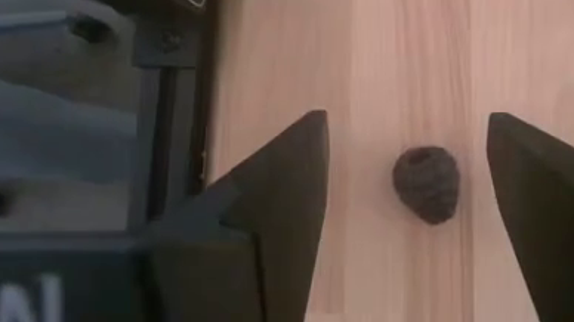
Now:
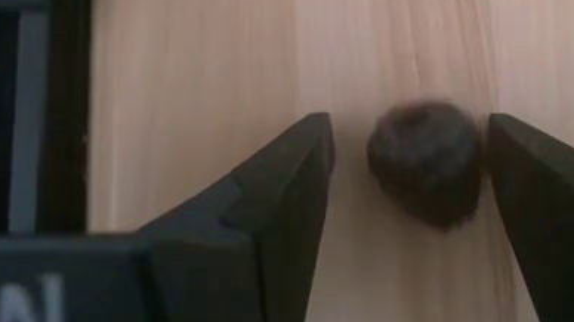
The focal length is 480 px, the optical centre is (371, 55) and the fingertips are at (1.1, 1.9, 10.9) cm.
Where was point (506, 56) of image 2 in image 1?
[479, 122]
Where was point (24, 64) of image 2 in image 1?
[180, 101]
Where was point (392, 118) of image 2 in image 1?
[407, 155]
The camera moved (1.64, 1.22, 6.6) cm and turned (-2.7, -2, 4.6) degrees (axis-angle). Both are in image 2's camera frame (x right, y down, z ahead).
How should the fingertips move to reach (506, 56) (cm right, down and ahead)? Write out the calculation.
Same point in image 1: (479, 122)
Lens distortion: small
With the camera's turn undone = (479, 122) rotated by (2.7, 2, -4.6) degrees = (500, 90)
Shift in y = 90 − 56 = 34 px
Pixels from centre = 90 − 55 = 35 px
Depth = (focal length × move down − pixels from centre × move ahead) / shift = (480 × 1.22 − 35 × 6.6) / 34 = (585.6 − 231) / 34 = 354.6 / 34 = 10.4 cm
Right of the camera = (x − centre x) × depth / focal length = (506 − 371) × 10.4 / 480 = 2.9 cm
Down from the camera = (y − centre y) × depth / focal length = (56 − 55) × 10.4 / 480 = 0.0 cm
Offset = (right, down, depth) − fingertips = (2.9, 0.0, 10.4) − (1.1, 1.9, 10.9) = (1.8, -1.9, -0.5) cm
Between the fingers? no
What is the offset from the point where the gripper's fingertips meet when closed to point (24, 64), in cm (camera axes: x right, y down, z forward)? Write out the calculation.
Same point in image 1: (180, 101)
Lens distortion: small
With the camera's turn undone = (180, 101) rotated by (2.7, 2, -4.6) degrees = (203, 92)
Shift in x = 203 − 24 = 179 px
Pixels from centre = 203 − 371 = -168 px
Depth = (focal length × move right − pixels from centre × move ahead) / shift = (480 × 1.64 − (-168) × 6.6) / 179 = (787.2 − (-1108.8)) / 179 = 1896 / 179 = 10.6 cm
Right of the camera = (x − centre x) × depth / focal length = (24 − 371) × 10.6 / 480 = -7.7 cm
Down from the camera = (y − centre y) × depth / focal length = (64 − 55) × 10.6 / 480 = 0.2 cm
Offset = (right, down, depth) − fingertips = (-7.7, 0.2, 10.6) − (1.1, 1.9, 10.9) = (-8.8, -1.7, -0.3) cm
Between the fingers? no
